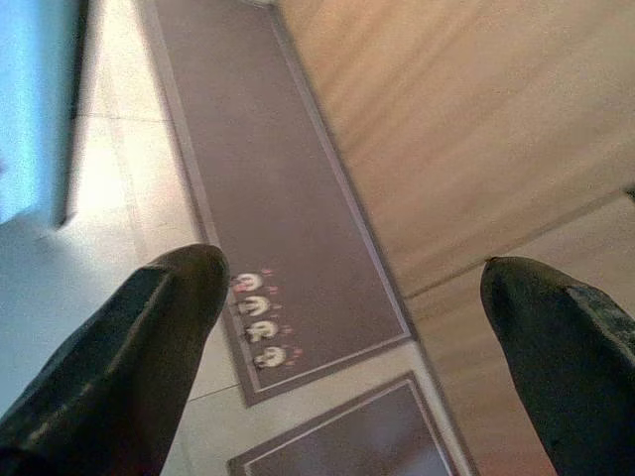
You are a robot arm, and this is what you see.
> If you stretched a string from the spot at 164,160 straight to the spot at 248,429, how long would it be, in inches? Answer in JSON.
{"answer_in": 22.4}
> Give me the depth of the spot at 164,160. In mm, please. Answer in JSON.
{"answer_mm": 863}
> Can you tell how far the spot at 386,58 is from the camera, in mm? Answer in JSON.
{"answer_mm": 1010}
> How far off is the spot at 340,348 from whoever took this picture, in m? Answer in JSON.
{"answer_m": 0.868}
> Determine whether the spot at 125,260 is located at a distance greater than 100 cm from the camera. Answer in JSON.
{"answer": false}
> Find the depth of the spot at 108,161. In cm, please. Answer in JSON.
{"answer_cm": 80.0}
